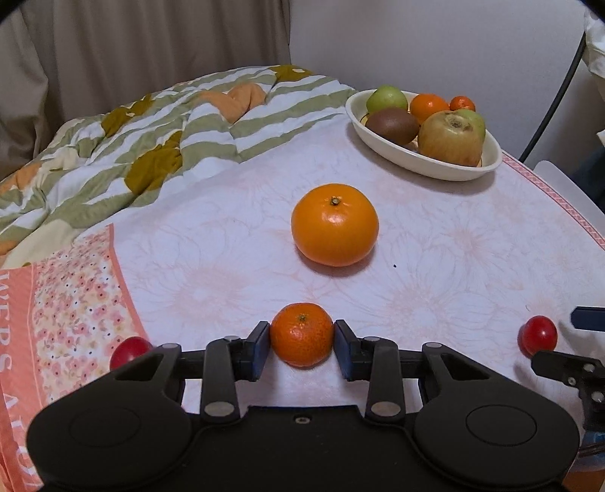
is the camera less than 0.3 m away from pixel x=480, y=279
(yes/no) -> yes
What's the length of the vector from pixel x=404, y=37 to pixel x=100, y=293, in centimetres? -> Just about 106.5 cm.
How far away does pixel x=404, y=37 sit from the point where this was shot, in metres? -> Approximately 0.681 m.
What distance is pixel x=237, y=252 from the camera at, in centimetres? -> Pixel x=237, y=252 sits about 20.6 cm away.
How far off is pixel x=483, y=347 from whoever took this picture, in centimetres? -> Roughly 16.3 cm.
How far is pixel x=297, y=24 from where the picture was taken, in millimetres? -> Close to 951 mm.
